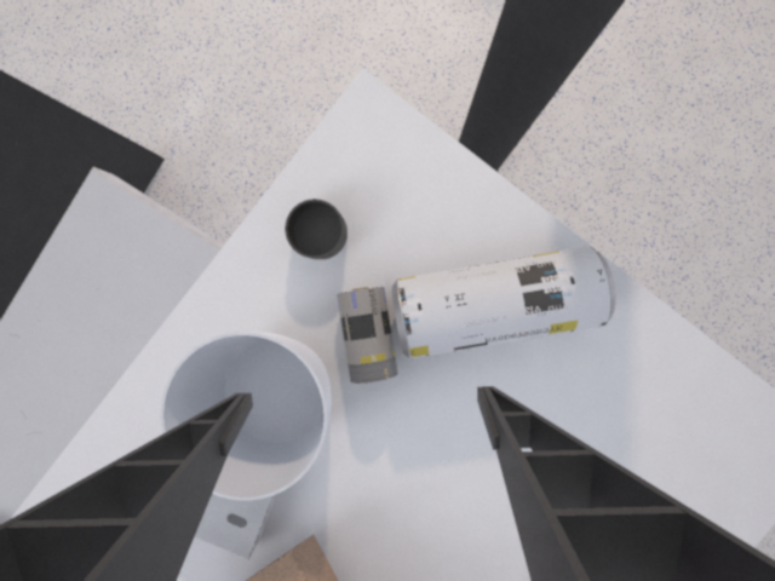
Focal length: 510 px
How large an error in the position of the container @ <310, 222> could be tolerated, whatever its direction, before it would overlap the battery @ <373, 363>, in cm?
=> 2.6
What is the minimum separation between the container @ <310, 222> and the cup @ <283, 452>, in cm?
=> 5.4
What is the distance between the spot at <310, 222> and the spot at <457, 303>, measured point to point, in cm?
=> 12.2
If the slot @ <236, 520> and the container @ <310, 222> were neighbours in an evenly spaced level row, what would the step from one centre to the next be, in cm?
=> 20.5
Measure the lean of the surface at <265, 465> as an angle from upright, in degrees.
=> 8
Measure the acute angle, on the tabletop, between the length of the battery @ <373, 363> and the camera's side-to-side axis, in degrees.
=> 81
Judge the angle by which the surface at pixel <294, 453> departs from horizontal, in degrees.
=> 81
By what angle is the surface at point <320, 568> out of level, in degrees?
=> 90
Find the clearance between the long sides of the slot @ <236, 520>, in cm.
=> 0.7
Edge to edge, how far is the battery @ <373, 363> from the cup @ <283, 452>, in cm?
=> 1.4
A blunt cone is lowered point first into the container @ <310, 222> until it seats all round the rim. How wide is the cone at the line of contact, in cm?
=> 3.6
